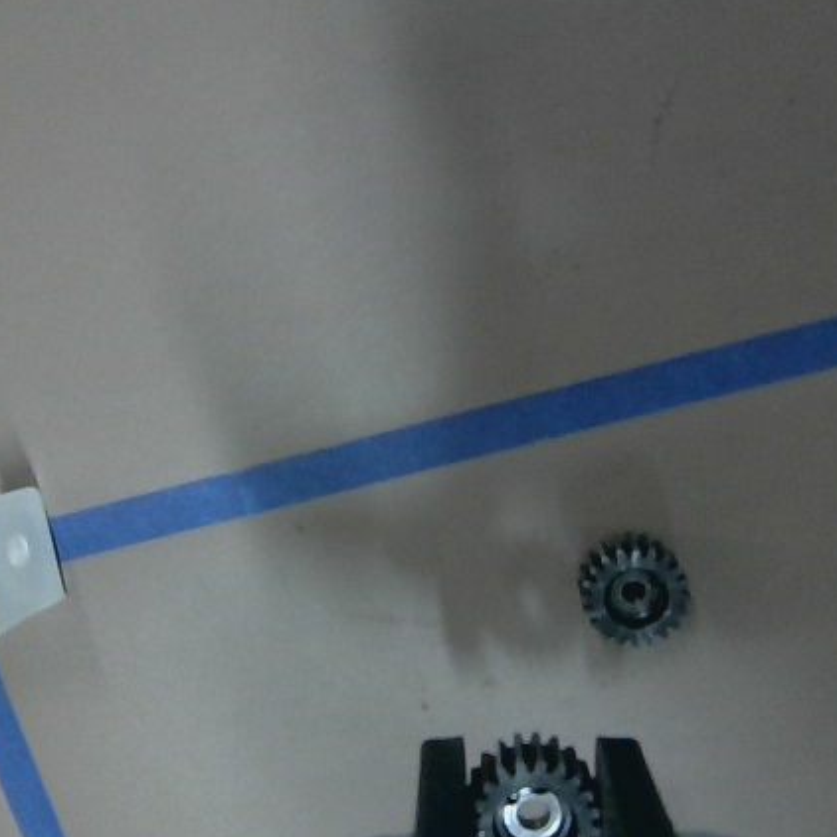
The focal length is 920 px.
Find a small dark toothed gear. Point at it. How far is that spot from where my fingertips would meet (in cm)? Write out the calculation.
Where the fingertips would meet: pixel (529, 795), depth ≈ 16.0 cm
Small dark toothed gear: pixel (535, 790), depth ≈ 14.2 cm
Ahead = object depth − fingertip depth = 14.2 − 16.0 = -1.8 cm
Right of the fingertips ≈ -0.1 cm
Down from the fingertips ≈ -0.7 cm
Total distance = √(ahead² + right² + down²) = √((-1.8)² + (-0.1)² + (-0.7)²) = 1.9 cm
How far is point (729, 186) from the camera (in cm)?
17.6
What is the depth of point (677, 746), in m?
0.201
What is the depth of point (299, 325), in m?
0.185
